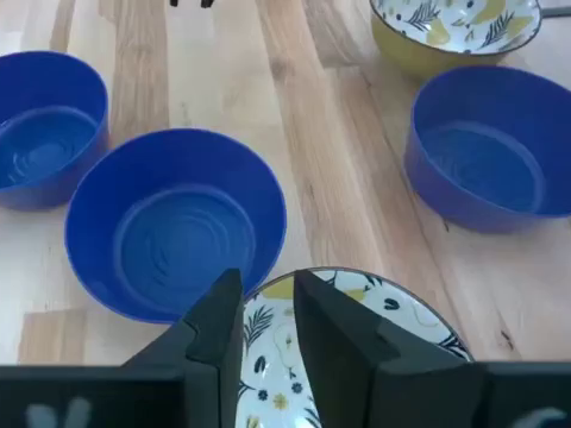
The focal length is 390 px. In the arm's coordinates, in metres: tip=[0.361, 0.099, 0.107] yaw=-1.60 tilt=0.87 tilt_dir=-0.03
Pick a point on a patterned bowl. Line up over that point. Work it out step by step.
Patterned bowl: pixel (275, 402)
Where the gripper would land: (255, 344)
Gap right in the picture ≈ 0.011 m
Gap up in the picture ≈ -0.025 m
Picture right, in the arm's axes = (cos(yaw), sin(yaw)) = (cos(-1.60), sin(-1.60)) = (-0.029, -1.000)
Picture up, in the arm's axes = (-sin(yaw), cos(yaw)) = (1.000, -0.029)
Move = gap right × picture right + gap up × picture up = 0.011 × (-0.029, -1.000) + (-0.025) × (1.000, -0.029) = (-0.025, -0.010) m
Target = tip + move = (0.361, 0.099) + (-0.025, -0.010) = (0.336, 0.089) m
Distance to move = √((-0.025)² + (-0.010)²) = 0.027 m
Lined up before moving (within 0.02 m)? 0.027 ≥ 0.02, so no
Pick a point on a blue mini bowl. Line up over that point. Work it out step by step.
Blue mini bowl: pixel (508, 153)
Where the gripper would land: (255, 344)
Gap right in the picture ≈ 0.186 m
Gap up in the picture ≈ 0.134 m
Picture right, in the arm's axes = (cos(yaw), sin(yaw)) = (cos(-1.60), sin(-1.60)) = (-0.029, -1.000)
Picture up, in the arm's axes = (-sin(yaw), cos(yaw)) = (1.000, -0.029)
Move = gap right × picture right + gap up × picture up = 0.186 × (-0.029, -1.000) + 0.134 × (1.000, -0.029) = (0.129, -0.190) m
Target = tip + move = (0.361, 0.099) + (0.129, -0.190) = (0.490, -0.091) m
Distance to move = √(0.129² + (-0.190)²) = 0.230 m
Lined up before moving (within 0.02 m)? 0.230 ≥ 0.02, so no
